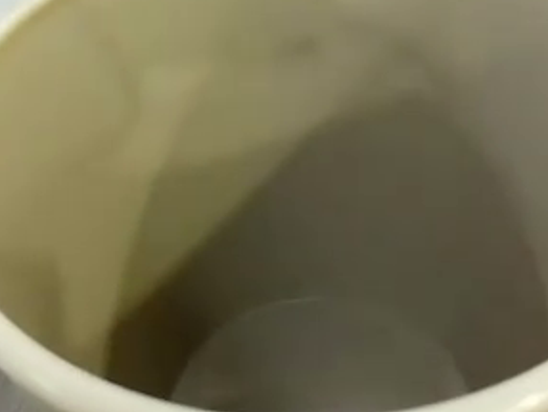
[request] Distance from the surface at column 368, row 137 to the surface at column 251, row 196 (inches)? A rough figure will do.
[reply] Approx. 1 in
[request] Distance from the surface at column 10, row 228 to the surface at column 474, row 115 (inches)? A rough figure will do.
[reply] Approx. 3 in
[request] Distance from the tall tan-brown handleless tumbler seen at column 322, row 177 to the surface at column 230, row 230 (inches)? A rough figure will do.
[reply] Approx. 1 in
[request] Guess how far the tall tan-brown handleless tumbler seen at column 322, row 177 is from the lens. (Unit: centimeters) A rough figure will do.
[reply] Approx. 14 cm
